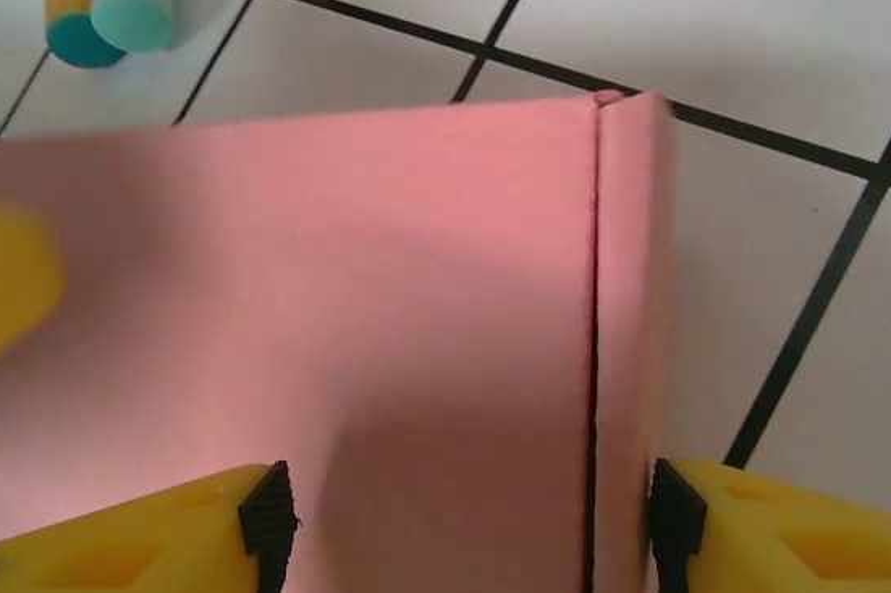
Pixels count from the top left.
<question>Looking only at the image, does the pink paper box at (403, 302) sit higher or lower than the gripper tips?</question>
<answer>higher</answer>
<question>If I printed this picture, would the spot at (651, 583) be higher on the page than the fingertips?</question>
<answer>no</answer>
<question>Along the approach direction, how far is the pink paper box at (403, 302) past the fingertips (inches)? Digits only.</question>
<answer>0.7</answer>
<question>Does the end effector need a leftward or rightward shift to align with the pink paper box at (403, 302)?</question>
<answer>left</answer>
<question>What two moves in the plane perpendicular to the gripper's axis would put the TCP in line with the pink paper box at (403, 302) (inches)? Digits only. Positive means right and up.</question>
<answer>-0.4, 0.9</answer>
